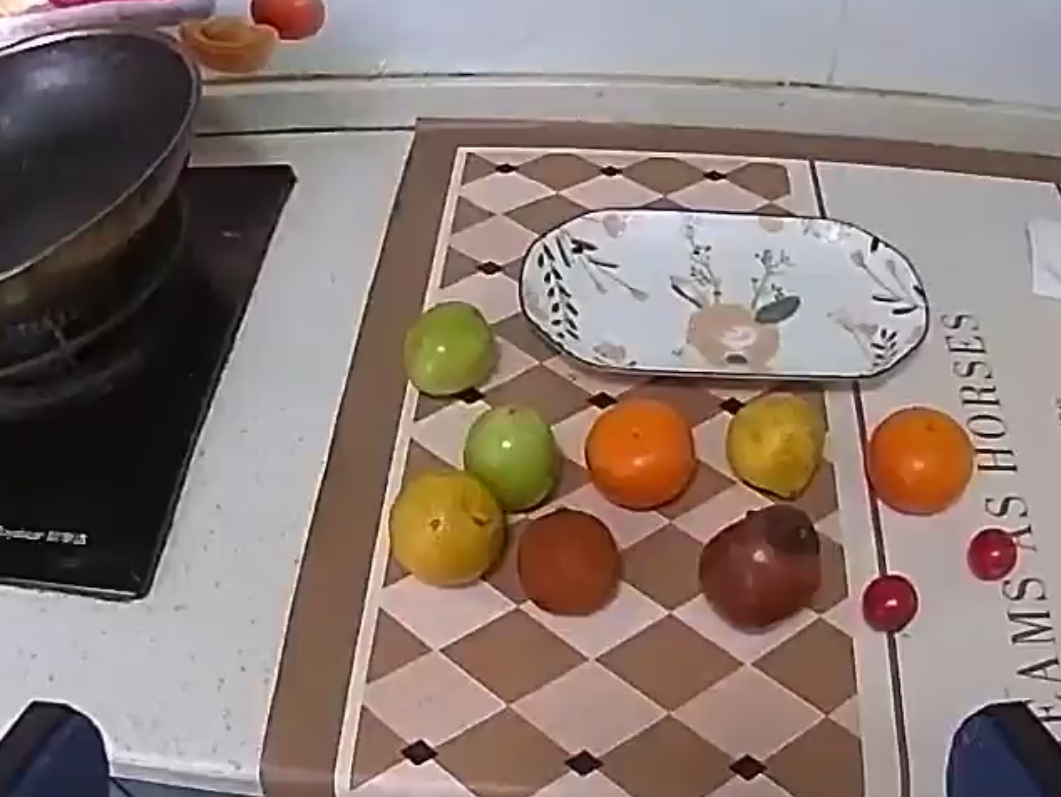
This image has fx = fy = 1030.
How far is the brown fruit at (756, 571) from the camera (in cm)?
53.2
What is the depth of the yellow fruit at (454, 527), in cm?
55.5
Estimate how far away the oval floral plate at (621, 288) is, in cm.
71.6
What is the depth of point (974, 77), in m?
0.779
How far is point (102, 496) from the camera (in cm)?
60.8
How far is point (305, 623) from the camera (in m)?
0.554
